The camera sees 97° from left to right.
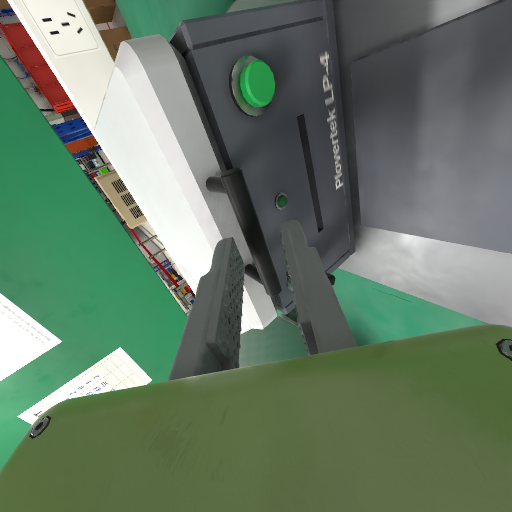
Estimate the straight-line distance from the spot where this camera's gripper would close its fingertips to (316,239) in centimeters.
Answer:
9.2

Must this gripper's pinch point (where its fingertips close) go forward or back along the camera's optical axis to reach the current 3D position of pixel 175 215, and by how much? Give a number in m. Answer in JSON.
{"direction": "forward", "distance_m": 0.048}

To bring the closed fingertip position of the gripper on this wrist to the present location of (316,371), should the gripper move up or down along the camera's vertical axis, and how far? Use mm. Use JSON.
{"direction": "down", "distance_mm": 36}

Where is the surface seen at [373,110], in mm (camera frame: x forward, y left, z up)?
(172, -89, 110)

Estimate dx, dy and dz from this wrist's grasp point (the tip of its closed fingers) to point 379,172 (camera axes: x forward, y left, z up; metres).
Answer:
(0.048, -0.103, 0.058)

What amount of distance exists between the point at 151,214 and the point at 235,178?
0.765ft

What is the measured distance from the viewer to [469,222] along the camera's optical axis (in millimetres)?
164

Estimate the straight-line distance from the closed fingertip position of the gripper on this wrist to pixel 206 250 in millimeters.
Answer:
54

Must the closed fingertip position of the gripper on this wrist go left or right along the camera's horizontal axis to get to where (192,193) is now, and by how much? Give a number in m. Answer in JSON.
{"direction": "left", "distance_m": 0.042}

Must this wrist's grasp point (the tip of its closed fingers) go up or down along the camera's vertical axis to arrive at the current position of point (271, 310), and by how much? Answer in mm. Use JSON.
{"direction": "down", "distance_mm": 64}

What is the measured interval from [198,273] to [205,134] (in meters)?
0.177

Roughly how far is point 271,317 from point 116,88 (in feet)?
0.647

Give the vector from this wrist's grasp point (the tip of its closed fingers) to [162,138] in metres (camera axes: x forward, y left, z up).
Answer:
(-0.022, 0.054, 0.050)

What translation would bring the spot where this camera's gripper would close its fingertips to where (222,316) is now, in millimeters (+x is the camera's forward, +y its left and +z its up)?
(-63, 15, -36)

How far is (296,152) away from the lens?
0.571ft

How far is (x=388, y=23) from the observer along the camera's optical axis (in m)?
0.142

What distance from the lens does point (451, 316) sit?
0.233 meters

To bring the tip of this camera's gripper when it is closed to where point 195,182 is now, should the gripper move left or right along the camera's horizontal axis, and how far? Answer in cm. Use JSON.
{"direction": "left", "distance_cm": 3.9}

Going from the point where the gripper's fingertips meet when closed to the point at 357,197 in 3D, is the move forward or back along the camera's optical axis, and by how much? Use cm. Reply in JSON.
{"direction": "forward", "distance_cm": 8.3}

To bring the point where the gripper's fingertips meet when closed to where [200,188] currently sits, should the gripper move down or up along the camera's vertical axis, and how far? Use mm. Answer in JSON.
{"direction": "up", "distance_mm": 27}
